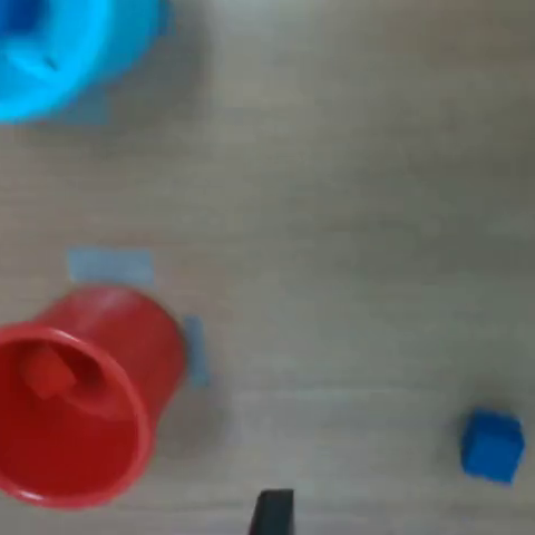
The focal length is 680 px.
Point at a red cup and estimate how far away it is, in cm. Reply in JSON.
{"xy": [88, 372], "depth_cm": 37.2}
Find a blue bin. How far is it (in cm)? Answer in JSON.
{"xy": [54, 64], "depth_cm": 31.8}
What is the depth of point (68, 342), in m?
0.290
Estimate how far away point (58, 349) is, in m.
0.346
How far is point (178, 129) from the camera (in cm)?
32.9
